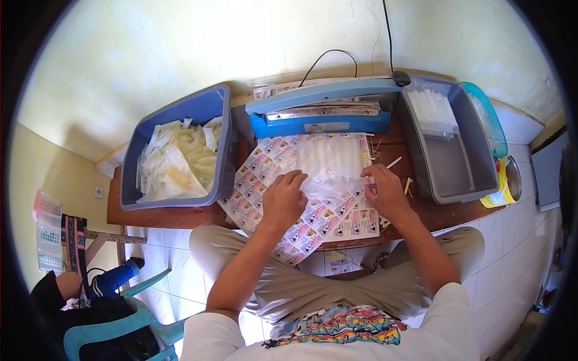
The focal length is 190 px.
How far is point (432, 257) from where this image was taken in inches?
11.32

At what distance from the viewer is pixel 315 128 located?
48.8cm

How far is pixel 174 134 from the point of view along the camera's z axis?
53.7 centimetres

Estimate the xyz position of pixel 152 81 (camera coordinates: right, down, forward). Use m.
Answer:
(-0.457, -0.349, 0.399)

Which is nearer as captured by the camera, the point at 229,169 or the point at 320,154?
the point at 320,154

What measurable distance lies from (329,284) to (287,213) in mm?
267

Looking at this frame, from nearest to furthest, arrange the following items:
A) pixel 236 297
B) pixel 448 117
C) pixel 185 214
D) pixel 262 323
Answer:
pixel 236 297, pixel 448 117, pixel 185 214, pixel 262 323

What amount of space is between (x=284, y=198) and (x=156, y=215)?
1.722ft

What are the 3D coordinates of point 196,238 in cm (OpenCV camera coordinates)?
(-22.5, 12.0, 38.2)

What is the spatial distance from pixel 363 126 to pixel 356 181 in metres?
0.16

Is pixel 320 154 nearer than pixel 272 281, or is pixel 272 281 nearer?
pixel 272 281

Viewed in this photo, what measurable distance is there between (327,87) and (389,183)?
0.834ft

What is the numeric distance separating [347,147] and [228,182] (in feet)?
1.17

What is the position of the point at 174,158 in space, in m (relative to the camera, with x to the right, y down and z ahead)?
(-0.368, -0.091, 0.490)

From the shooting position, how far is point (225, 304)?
1.027 ft

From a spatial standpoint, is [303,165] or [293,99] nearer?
[293,99]

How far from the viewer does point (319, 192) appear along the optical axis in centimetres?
47.9

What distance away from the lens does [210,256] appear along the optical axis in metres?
0.38

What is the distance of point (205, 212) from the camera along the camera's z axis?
0.54 m

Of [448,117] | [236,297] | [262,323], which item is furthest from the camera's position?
[262,323]

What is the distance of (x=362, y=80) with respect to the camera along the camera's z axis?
1.138 feet

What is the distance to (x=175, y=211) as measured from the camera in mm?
538

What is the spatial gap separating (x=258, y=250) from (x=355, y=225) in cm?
25.4
